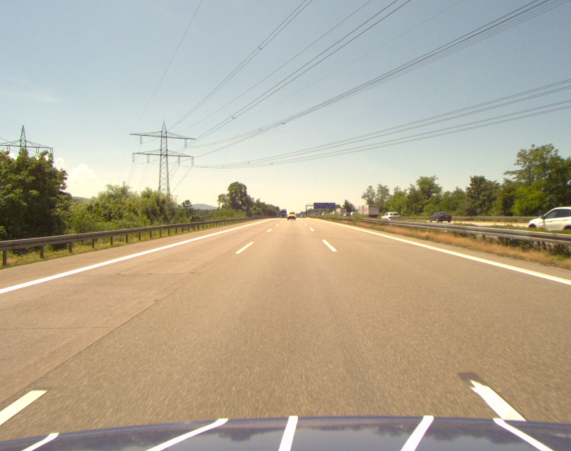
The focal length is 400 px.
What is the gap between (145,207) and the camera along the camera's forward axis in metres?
38.3

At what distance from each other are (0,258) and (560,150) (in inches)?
2221

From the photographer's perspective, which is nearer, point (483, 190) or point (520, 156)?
point (520, 156)

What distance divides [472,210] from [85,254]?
6211cm

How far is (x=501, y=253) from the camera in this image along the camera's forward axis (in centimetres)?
1393

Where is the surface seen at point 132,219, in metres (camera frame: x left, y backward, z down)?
(12.57, -33.16, -0.49)

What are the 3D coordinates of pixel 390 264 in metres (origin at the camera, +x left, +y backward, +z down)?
(-3.15, -11.91, 1.15)

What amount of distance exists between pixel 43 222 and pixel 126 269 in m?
13.4

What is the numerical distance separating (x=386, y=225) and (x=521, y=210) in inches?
1125

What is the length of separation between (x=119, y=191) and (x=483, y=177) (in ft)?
182

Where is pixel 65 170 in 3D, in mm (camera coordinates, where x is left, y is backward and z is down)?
(13967, -25642, -3496)

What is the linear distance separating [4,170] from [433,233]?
71.9ft

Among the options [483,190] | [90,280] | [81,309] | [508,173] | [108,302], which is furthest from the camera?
[483,190]

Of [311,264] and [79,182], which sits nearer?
[311,264]

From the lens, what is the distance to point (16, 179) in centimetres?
1922

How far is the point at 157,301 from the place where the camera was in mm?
7818

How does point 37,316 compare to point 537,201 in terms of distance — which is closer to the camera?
point 37,316

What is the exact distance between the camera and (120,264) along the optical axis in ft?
44.7

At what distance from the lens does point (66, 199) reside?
80.3ft

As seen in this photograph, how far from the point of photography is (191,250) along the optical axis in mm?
17979

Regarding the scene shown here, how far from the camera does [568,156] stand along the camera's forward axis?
5052cm

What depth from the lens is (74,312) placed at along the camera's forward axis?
7073mm

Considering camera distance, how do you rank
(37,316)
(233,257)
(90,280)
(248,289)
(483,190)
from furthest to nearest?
(483,190) > (233,257) > (90,280) > (248,289) > (37,316)
